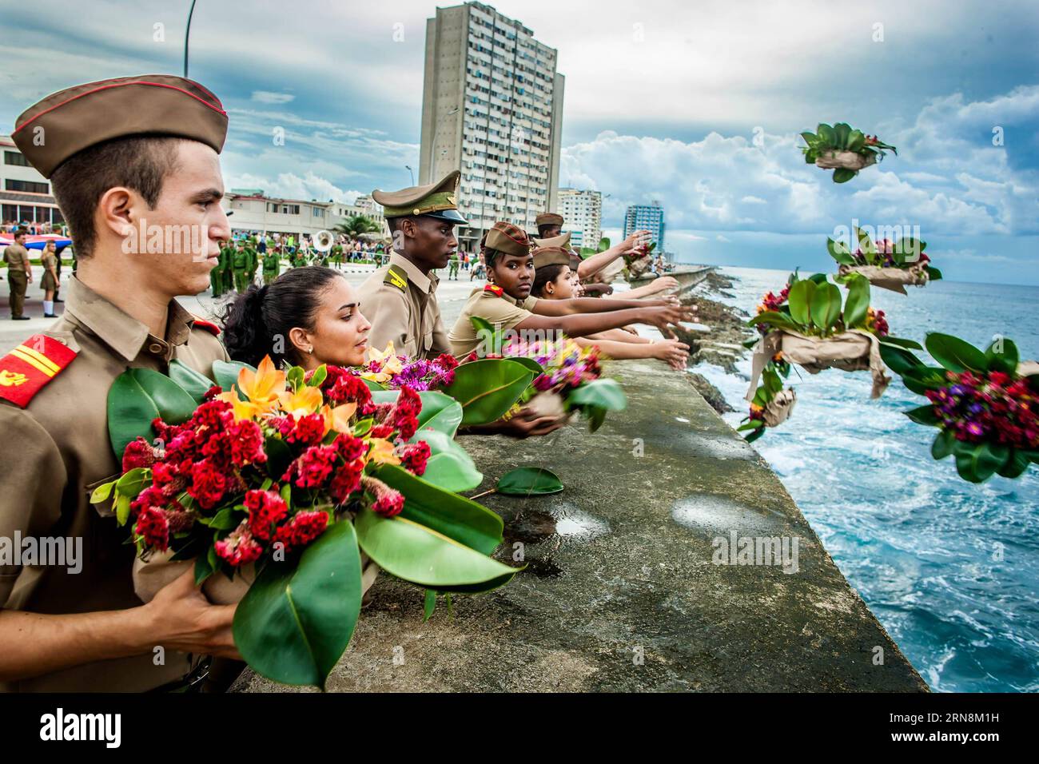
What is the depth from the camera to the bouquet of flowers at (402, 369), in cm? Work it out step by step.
Edge pixels: (366, 360), (453, 379)
Physical size across the view ≈ 30.8 cm
Apparent size = √((453 − 366)² + (379 − 360)²) = 89 px
Focal length ≈ 650 px
Distance from the camera = focal length × physical size / apparent size = 650 × 30.8 / 89 = 224.9 cm
